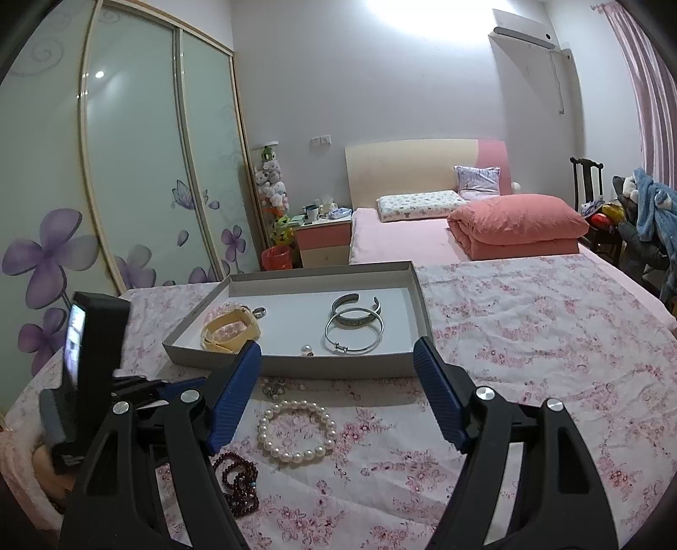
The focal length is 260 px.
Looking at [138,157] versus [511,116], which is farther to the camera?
[511,116]

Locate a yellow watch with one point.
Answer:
[226, 332]

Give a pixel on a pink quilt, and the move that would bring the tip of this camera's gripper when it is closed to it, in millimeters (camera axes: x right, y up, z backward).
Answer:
(516, 226), offset (779, 251, -810)

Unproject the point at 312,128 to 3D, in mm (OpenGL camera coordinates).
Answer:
(-217, 1245, -1967)

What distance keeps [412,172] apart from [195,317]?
2038 mm

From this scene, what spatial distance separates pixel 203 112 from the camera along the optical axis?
1.41 m

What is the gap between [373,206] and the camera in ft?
6.97

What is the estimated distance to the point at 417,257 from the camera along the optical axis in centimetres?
121.2

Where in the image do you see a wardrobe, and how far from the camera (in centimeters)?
(126, 169), 85.8 centimeters

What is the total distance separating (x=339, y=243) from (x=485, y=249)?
3.874 ft

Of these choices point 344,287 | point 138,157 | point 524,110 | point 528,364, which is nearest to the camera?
point 528,364

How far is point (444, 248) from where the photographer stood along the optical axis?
1.26 metres

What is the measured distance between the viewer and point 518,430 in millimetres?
57

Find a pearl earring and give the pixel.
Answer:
[306, 350]

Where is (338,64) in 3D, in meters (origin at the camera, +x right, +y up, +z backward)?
(0.002, 1.793, -1.693)

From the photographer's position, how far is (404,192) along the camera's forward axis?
6.721ft

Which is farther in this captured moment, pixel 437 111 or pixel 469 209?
pixel 437 111

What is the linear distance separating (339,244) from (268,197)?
716 mm

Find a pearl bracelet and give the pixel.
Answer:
(295, 431)

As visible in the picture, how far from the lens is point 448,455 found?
5.85 inches

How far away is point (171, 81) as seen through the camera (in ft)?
3.41

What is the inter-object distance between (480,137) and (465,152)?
257 mm
